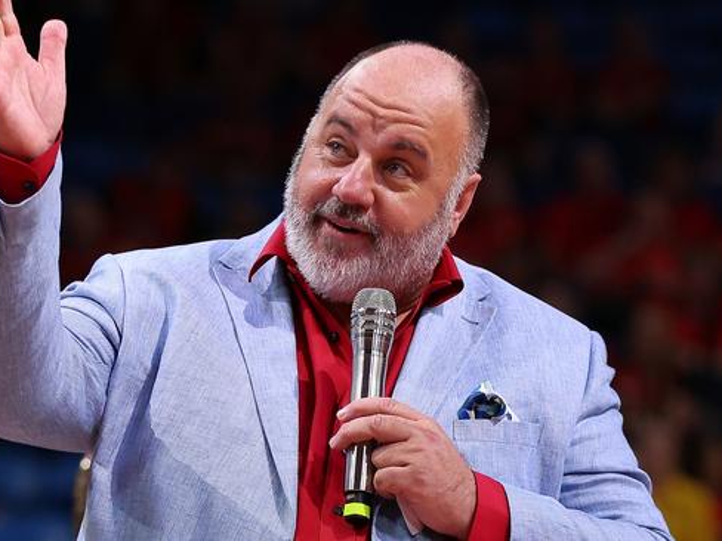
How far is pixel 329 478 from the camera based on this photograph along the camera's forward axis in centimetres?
474

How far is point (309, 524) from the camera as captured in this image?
182 inches

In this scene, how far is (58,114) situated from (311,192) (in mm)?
991

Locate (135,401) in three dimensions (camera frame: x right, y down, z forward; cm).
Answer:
(-36, 21, 470)

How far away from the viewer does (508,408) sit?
4917mm

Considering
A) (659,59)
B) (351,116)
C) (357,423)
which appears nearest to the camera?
(357,423)

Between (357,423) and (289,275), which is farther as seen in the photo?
(289,275)

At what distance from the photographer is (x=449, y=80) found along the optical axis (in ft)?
17.7

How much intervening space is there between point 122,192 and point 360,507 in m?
12.4

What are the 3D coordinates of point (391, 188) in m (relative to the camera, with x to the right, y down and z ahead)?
(0.05, -0.14, 5.18)

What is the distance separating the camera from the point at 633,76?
18.1 metres

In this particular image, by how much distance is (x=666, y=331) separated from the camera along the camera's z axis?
14300 millimetres

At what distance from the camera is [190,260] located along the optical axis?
5110mm

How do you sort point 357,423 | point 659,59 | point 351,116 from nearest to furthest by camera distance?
point 357,423
point 351,116
point 659,59

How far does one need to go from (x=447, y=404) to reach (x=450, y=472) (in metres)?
0.42

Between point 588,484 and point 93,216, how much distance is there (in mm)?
10819

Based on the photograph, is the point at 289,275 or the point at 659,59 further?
the point at 659,59

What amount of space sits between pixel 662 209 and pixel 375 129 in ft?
34.9

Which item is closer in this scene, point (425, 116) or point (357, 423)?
point (357, 423)

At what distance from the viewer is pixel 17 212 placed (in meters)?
4.03

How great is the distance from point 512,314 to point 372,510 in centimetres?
91

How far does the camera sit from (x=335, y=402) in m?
4.91

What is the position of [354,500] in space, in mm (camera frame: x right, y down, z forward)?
(-10, 340, 4387)
